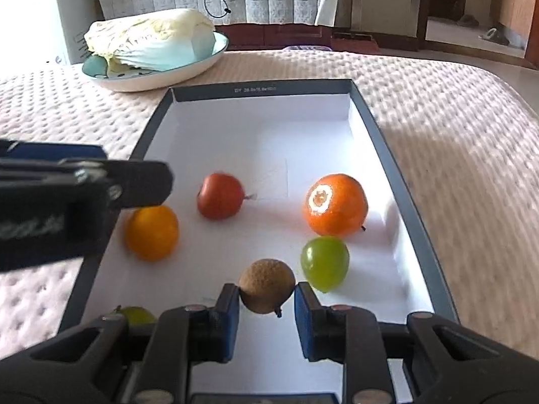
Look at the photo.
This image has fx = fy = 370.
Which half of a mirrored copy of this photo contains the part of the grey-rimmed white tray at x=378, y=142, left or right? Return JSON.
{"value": "left"}
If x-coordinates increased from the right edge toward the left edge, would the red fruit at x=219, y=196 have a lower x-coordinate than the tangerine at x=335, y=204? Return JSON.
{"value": "no"}
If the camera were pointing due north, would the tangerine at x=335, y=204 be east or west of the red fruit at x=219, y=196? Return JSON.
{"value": "east"}
